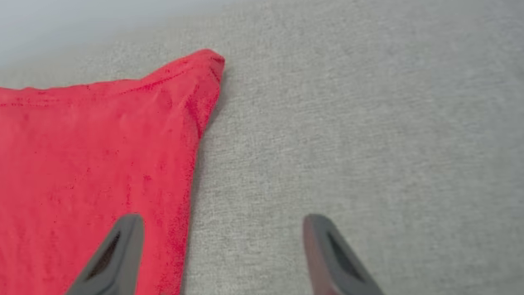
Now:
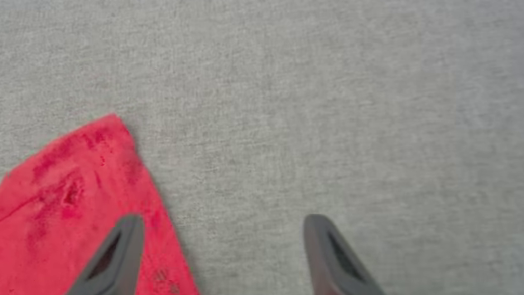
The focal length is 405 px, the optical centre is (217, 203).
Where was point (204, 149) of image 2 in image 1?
[291, 232]
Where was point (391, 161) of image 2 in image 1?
[477, 246]
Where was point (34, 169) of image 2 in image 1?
hidden
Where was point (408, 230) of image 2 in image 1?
out of view
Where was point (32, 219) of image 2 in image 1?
out of view
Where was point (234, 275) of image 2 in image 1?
out of view
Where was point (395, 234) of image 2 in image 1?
out of view
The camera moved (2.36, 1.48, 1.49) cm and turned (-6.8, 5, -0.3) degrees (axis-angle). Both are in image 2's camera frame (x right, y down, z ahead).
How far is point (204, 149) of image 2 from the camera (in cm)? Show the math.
In image 1: (291, 232)
Lens distortion: small
With the camera's turn undone = (291, 232) rotated by (6.8, -5, 0.3) degrees = (255, 184)
Disparity in x = 255 − 204 = 51 px
Pixels from centre = 255 − 217 = 38 px
Depth = (focal length × move right − pixels from centre × move ahead) ÷ disparity = (405 × 2.36 − 38 × 1.49) ÷ 51 = (955.8 − 56.62) ÷ 51 = 899.18 ÷ 51 = 17.6 cm
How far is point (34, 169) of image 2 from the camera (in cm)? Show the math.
In image 1: hidden, so can't triangulate
Estimated depth ≈ 18.5 cm
